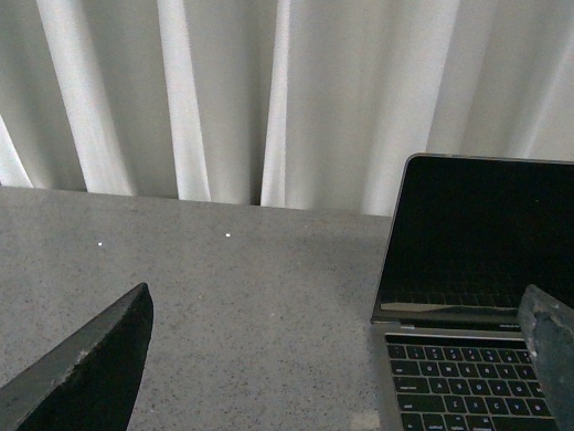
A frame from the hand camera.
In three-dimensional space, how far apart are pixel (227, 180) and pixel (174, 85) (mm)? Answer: 158 mm.
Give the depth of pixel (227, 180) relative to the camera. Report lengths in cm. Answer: 65.6 cm.
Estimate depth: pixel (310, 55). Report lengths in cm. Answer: 53.8 cm.
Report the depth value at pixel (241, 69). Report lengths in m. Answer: 0.566 m.
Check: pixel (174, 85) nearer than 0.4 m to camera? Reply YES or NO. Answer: NO.
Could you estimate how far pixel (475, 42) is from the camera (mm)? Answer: 504 mm.
